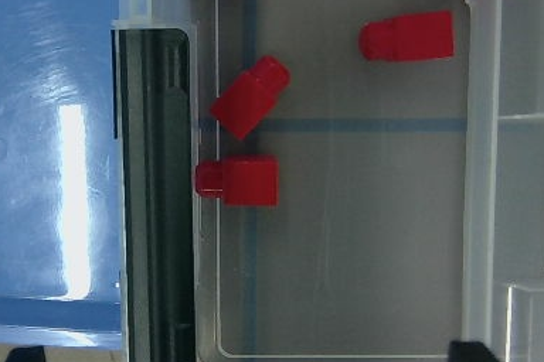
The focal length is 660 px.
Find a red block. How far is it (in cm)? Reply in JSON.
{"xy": [242, 180], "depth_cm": 44.4}
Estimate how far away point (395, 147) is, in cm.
47.6
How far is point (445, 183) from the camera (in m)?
0.477
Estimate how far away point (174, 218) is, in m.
0.312
